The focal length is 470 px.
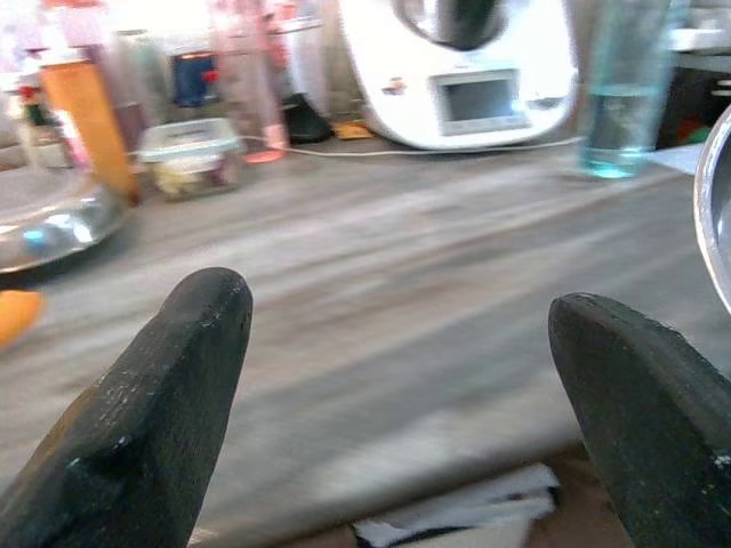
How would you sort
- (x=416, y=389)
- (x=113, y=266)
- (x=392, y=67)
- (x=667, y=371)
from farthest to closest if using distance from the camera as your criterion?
(x=392, y=67) > (x=113, y=266) > (x=416, y=389) > (x=667, y=371)

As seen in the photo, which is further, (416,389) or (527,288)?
(527,288)

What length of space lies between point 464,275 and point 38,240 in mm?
333

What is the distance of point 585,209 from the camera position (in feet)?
1.303

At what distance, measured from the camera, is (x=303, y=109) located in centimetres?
67.8

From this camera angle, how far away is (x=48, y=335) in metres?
0.311

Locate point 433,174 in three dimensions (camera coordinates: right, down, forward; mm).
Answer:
(72, -105, 497)

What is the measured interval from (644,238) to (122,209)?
0.450m

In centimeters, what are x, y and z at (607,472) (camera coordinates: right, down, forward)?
(4.2, 3.5, 8.0)

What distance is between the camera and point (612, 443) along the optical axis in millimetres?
78

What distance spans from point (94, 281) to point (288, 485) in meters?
0.260

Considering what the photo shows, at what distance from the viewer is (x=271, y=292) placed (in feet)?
1.077

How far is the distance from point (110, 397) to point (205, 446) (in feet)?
0.070

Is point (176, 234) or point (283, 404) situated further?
point (176, 234)

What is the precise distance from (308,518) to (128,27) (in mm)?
693

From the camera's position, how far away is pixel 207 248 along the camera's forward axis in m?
0.398

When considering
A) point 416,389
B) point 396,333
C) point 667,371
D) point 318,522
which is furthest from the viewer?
point 396,333

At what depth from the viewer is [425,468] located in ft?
0.668

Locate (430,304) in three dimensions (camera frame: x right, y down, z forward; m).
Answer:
(0.041, 0.021, 0.300)

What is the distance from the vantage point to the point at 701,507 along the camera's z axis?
0.194ft

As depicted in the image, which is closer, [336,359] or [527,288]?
[336,359]

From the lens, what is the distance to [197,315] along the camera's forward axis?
7.7 cm

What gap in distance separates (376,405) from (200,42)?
648mm
